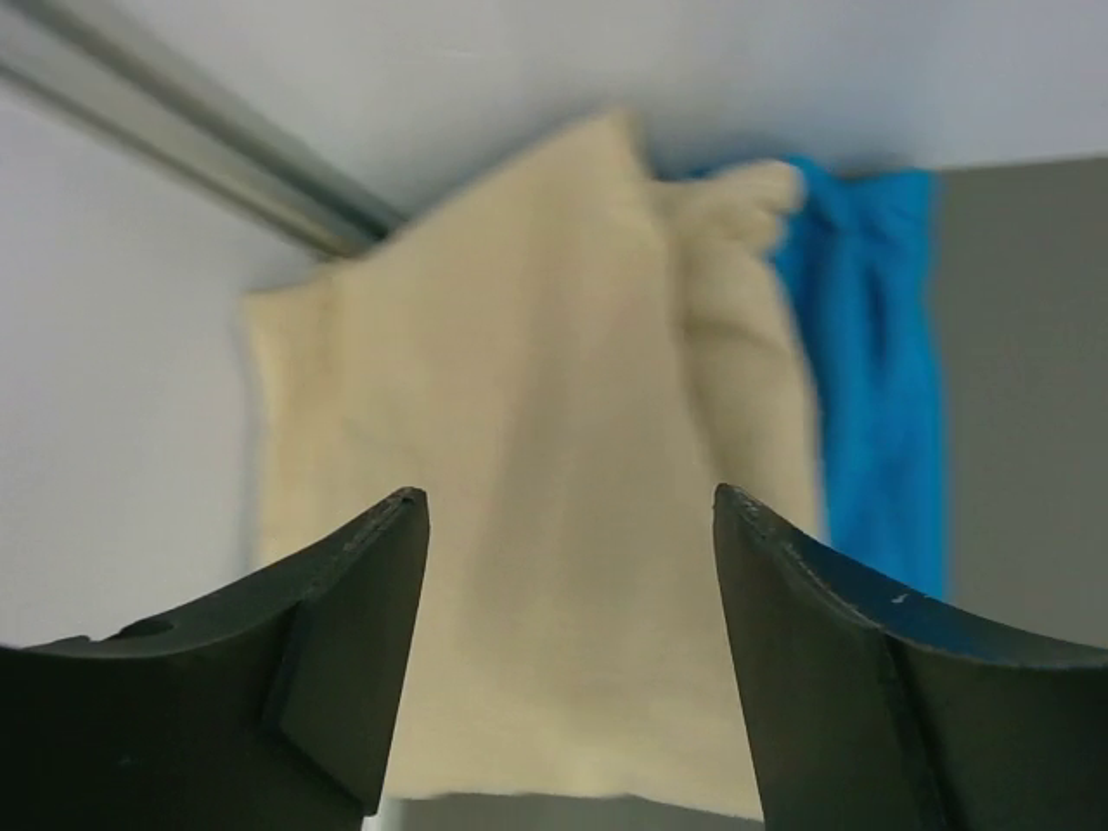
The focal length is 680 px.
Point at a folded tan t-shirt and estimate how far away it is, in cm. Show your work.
Location: (537, 520)
Opposite edges: (514, 157), (554, 793)
Apparent size = √((554 − 514)² + (793 − 157)²) = 637 px
Actual size ≈ 22.3 cm
Distance from the camera = focal length × actual size ÷ apparent size = 680 × 22.3 ÷ 637 = 23.8 cm
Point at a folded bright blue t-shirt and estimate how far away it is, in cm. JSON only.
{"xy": [873, 399], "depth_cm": 20.8}
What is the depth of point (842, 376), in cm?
20.7
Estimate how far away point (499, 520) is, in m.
0.244
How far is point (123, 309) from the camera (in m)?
0.232
